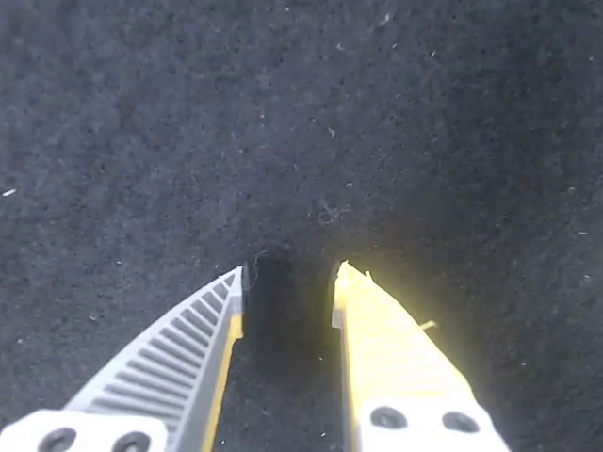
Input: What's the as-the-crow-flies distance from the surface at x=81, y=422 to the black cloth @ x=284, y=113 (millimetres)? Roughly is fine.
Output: 79 mm.
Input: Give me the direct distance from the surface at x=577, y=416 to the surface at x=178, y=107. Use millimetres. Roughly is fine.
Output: 167 mm.
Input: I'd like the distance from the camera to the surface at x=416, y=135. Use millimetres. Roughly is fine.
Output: 115 mm.
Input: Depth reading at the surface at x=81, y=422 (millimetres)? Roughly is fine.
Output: 69 mm.
